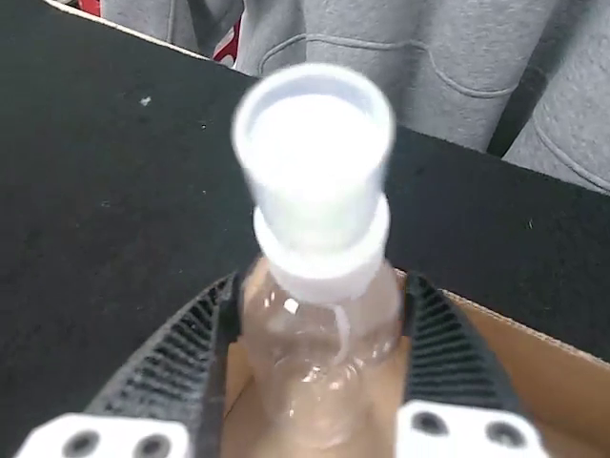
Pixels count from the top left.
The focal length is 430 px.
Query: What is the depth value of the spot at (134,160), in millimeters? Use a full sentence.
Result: The z-distance from the camera to the spot at (134,160) is 252 mm.
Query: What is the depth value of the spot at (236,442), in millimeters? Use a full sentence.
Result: The z-distance from the camera to the spot at (236,442) is 164 mm.
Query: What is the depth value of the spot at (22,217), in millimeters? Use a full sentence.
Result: The z-distance from the camera to the spot at (22,217) is 229 mm.
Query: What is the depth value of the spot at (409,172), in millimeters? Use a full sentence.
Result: The z-distance from the camera to the spot at (409,172) is 246 mm.
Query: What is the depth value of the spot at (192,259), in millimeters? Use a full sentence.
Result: The z-distance from the camera to the spot at (192,259) is 214 mm.
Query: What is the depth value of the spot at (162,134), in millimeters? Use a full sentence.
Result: The z-distance from the camera to the spot at (162,134) is 265 mm.
